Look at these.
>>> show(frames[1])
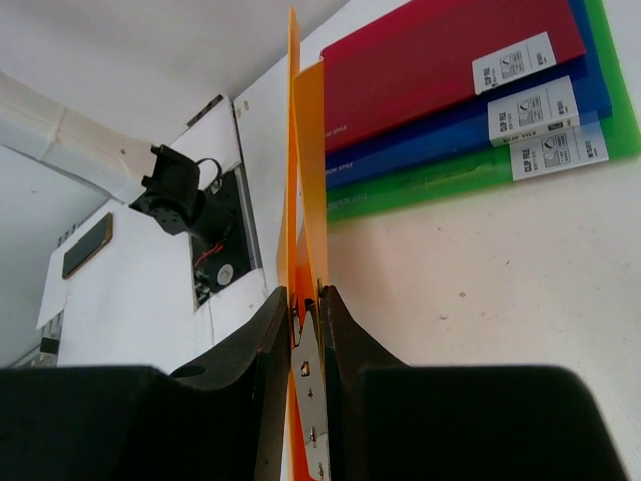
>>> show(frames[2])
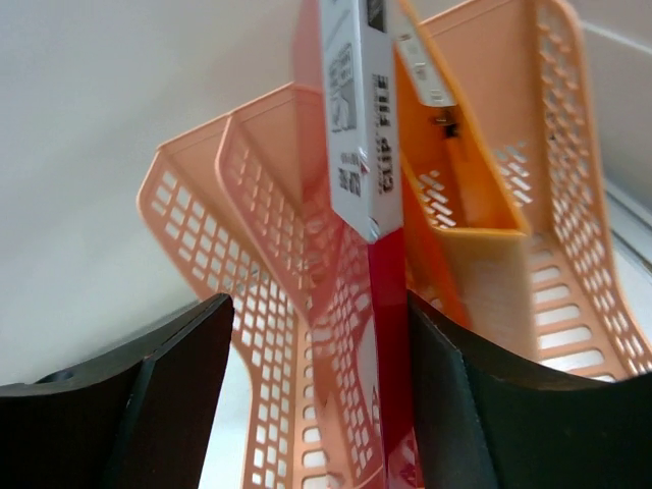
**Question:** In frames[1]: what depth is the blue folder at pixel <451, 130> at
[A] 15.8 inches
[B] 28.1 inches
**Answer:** A

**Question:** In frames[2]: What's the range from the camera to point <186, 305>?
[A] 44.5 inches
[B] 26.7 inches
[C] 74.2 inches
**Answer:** B

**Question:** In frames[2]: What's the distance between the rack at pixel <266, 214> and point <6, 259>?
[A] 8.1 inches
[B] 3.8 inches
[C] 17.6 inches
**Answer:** C

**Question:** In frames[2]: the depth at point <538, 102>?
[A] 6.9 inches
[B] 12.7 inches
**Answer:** B

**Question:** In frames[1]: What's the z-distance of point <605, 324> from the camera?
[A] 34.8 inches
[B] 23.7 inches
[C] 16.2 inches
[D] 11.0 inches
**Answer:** D

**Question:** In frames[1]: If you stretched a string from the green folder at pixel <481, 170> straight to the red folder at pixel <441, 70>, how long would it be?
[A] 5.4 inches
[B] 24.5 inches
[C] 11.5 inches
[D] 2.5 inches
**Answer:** A

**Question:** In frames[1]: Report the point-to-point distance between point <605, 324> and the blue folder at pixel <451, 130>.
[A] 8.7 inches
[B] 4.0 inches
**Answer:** A

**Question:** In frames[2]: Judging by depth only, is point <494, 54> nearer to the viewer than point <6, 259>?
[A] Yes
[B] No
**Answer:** A

